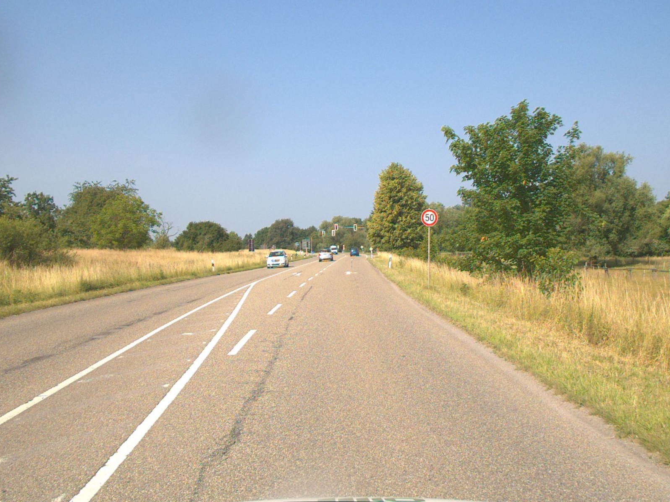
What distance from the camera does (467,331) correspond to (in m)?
12.9

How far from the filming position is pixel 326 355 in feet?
32.1

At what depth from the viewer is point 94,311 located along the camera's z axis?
55.9 ft

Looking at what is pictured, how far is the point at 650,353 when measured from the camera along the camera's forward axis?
999 cm

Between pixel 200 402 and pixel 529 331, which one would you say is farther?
pixel 529 331

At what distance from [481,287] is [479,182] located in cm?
511

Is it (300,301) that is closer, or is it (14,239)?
(300,301)

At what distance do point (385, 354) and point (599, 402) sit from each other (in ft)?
12.5

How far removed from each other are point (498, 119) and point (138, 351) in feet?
60.7

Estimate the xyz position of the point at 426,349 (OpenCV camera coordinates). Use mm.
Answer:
(1434, 1469, 10600)

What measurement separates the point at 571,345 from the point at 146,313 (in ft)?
33.3

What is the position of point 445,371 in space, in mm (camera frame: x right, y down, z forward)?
(1429, 1484, 8751)

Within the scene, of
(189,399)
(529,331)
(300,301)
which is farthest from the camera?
(300,301)

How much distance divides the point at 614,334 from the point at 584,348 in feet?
3.45

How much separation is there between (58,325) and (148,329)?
2232 millimetres

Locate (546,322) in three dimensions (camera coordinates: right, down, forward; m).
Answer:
(4.51, 1.46, 14.42)

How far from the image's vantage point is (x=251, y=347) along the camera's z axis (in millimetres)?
10624

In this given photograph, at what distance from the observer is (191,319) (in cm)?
1494

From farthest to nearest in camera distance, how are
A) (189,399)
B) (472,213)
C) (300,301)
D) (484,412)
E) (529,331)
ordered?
1. (472,213)
2. (300,301)
3. (529,331)
4. (189,399)
5. (484,412)

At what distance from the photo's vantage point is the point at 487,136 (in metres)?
22.7

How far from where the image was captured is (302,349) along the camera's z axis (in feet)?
33.9

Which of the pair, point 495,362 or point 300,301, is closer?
point 495,362

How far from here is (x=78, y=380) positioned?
798cm
